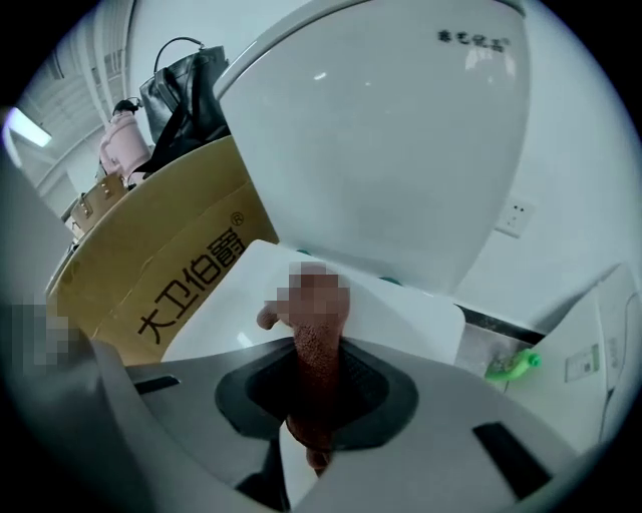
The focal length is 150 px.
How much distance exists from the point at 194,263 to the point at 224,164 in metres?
0.231

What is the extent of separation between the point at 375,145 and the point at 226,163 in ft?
1.087

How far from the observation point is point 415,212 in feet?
0.416

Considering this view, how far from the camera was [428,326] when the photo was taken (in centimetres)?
12.5

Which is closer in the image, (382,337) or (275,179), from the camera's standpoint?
(382,337)

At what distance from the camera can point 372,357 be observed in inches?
2.73

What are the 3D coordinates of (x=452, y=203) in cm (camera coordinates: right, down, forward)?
(11.2, -4.8, 10.0)

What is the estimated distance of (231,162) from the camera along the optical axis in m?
0.282

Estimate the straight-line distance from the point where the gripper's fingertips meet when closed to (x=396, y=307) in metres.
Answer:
0.095

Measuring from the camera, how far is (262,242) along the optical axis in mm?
280

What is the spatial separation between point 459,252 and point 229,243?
1.423 ft

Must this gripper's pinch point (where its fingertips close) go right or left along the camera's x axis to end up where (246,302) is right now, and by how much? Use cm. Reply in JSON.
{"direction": "left", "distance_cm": 10.6}

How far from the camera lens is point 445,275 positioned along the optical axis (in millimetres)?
150

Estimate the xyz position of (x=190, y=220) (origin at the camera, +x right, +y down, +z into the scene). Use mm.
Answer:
(-274, -82, 254)

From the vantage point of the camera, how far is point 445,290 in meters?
0.164

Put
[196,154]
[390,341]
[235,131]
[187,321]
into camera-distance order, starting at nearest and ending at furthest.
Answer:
[390,341] → [235,131] → [196,154] → [187,321]

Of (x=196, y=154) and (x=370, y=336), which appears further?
(x=196, y=154)

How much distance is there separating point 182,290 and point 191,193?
0.213m

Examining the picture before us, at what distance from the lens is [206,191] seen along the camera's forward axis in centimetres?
26.3

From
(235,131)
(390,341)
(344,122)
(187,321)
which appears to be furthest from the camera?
(187,321)

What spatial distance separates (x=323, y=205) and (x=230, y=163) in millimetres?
274

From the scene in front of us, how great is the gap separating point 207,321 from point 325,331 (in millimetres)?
235

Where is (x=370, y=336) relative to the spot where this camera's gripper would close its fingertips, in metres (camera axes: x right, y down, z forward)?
(0.057, 0.024, 0.032)

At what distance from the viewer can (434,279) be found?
0.164 metres

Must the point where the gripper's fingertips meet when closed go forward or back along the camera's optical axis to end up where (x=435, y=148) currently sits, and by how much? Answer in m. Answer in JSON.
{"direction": "back", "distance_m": 0.026}

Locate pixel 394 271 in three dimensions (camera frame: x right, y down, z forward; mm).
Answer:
(101, 15, 196)
